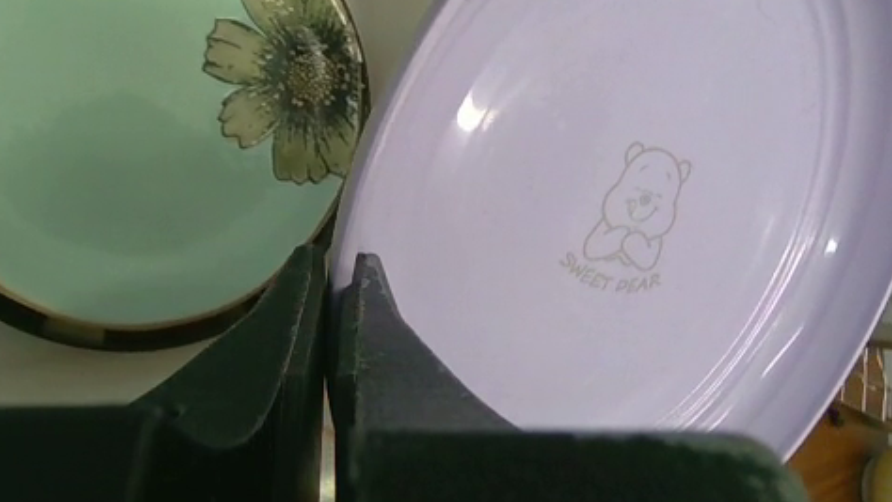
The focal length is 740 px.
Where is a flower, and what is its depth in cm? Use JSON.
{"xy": [294, 70], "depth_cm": 35.0}
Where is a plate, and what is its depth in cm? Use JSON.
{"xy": [113, 79], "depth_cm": 30.5}
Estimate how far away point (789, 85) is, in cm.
20.3
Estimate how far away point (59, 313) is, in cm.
28.4
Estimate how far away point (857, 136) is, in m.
0.216
